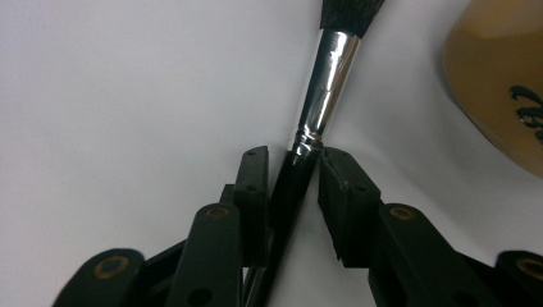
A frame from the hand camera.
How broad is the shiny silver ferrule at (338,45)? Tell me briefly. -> Side to side, the width of the shiny silver ferrule at (338,45) is about 0.4 inches.
